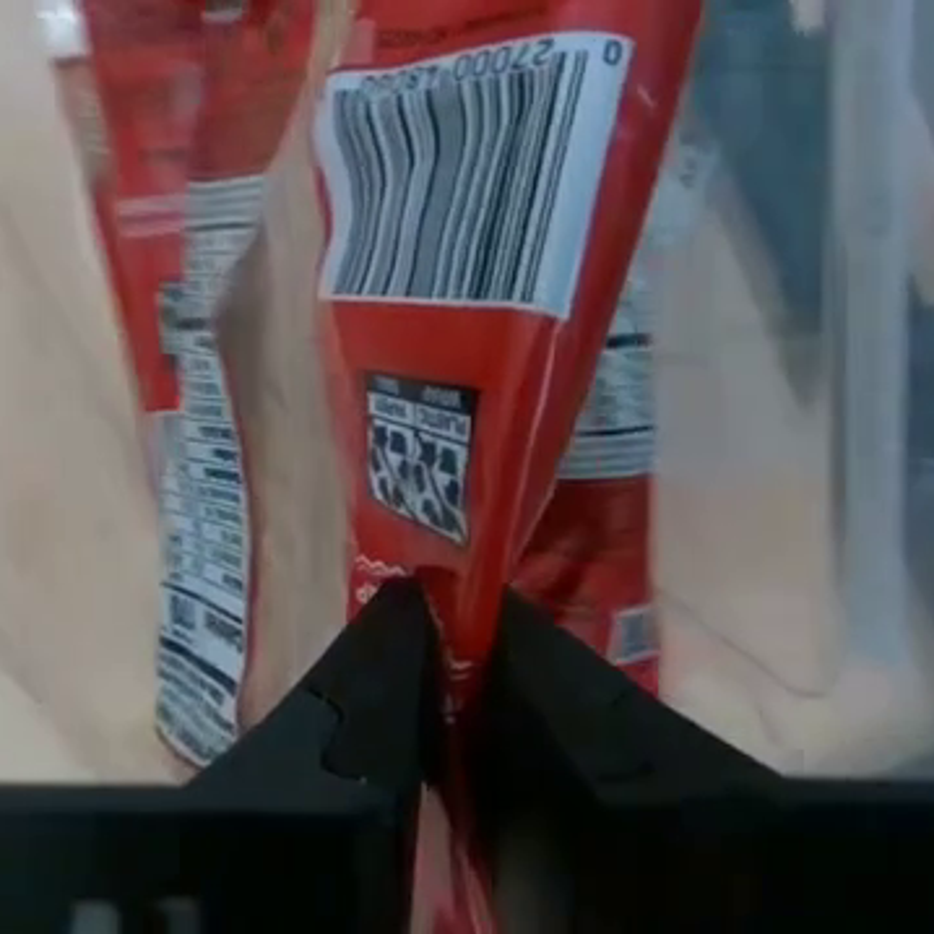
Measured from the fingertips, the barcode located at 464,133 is 5.8 cm away.
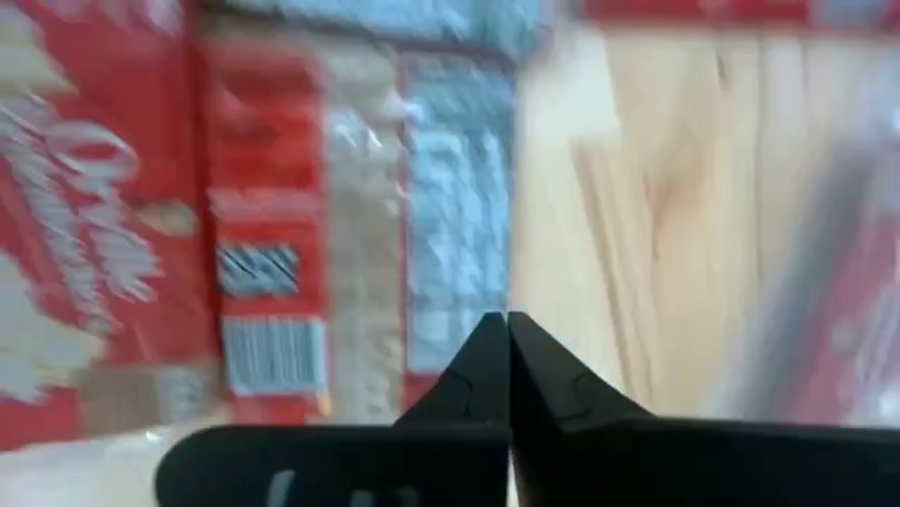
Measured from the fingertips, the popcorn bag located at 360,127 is 7.3 cm away.
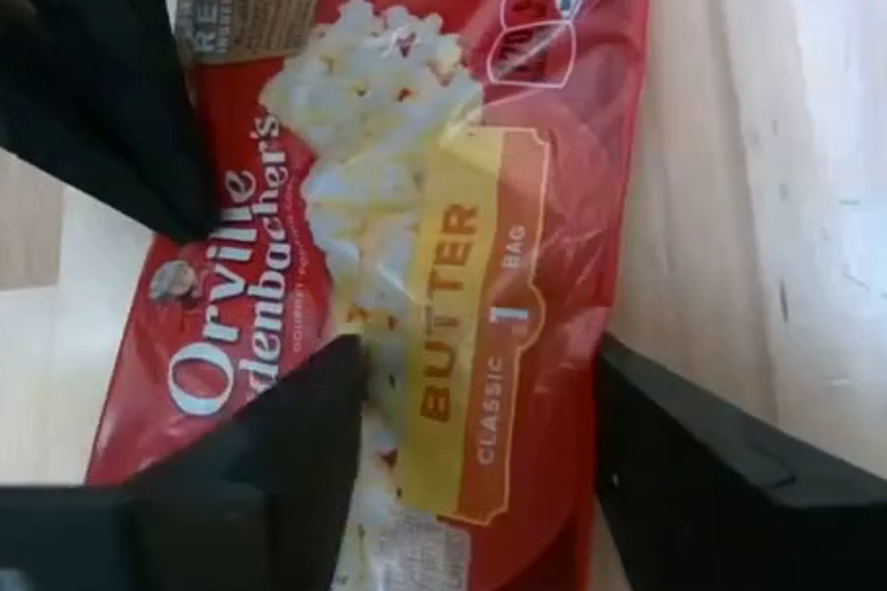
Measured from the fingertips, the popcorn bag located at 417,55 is 5.4 cm away.
